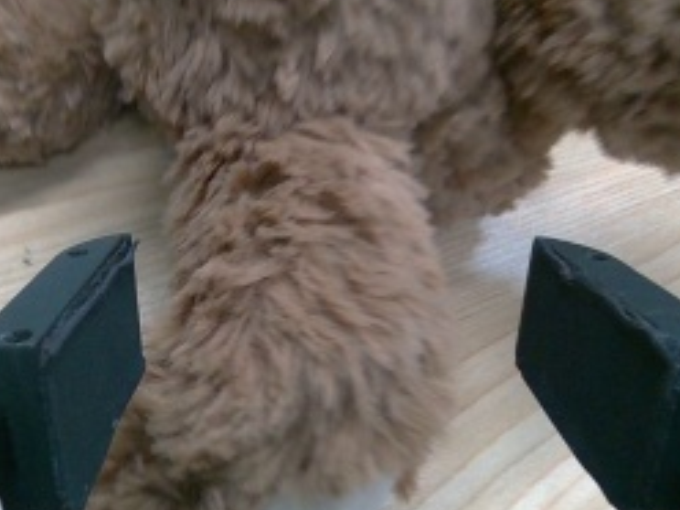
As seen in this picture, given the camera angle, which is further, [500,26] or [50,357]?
[500,26]

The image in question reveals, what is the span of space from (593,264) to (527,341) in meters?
0.018

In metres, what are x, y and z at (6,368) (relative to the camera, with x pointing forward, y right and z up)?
(0.065, -0.039, -0.013)

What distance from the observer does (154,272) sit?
17.3 centimetres

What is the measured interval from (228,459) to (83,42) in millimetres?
136

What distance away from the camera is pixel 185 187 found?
145mm

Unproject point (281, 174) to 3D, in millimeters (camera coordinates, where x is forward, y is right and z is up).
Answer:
(135, -14, 18)

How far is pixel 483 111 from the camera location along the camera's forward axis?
0.164m

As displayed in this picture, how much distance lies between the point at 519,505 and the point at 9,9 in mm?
195

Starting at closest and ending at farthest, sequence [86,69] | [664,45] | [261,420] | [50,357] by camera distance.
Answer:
[50,357]
[261,420]
[664,45]
[86,69]

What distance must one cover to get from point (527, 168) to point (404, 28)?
2.48 inches

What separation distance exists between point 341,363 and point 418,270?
1.08 inches

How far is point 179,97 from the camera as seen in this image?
0.147 metres

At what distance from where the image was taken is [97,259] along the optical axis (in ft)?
0.289

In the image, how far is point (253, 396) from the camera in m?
0.109

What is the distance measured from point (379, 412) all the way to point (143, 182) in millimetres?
118

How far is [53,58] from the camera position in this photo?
6.71 inches

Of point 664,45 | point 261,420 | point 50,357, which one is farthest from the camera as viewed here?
point 664,45

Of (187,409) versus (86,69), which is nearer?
(187,409)

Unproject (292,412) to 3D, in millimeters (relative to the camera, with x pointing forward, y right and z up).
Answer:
(109, -9, -29)

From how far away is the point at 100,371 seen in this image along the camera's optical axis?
0.266 feet

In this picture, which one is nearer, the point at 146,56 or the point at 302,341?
the point at 302,341

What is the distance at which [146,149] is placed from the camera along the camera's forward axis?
20.0 centimetres
